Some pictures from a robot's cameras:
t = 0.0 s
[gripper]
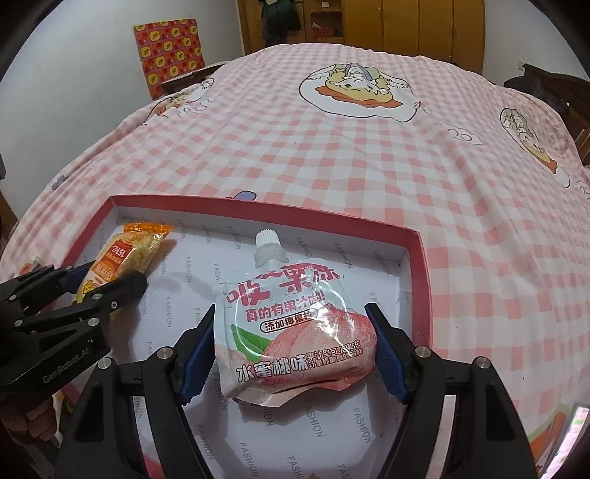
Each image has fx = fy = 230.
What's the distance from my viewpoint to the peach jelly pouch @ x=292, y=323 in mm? 90 mm
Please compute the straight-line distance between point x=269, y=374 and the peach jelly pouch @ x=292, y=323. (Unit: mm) 23 mm
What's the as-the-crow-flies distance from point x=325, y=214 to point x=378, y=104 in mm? 371 mm
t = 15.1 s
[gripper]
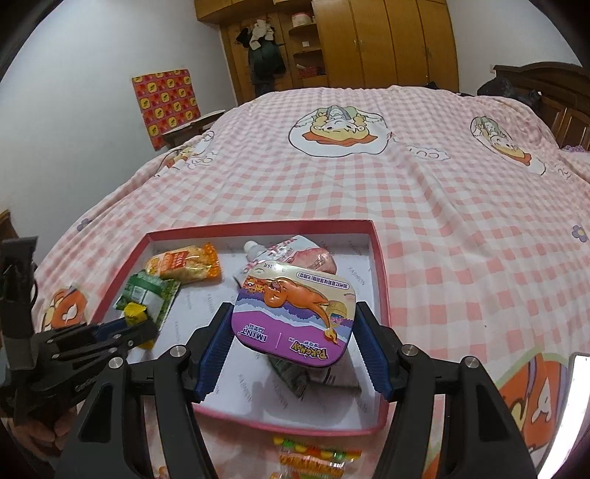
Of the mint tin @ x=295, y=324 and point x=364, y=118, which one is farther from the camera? Point x=364, y=118
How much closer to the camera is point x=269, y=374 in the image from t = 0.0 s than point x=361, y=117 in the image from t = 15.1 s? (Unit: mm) 479 mm
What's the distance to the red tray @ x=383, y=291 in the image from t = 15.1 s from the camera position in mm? 146 mm
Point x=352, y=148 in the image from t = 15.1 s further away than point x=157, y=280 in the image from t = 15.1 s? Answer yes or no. Yes
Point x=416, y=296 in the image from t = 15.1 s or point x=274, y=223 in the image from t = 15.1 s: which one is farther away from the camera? Point x=274, y=223 in the image from t = 15.1 s
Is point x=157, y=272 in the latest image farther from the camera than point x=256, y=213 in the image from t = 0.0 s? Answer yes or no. Yes
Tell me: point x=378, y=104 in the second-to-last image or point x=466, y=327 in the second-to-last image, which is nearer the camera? Point x=466, y=327 in the second-to-last image
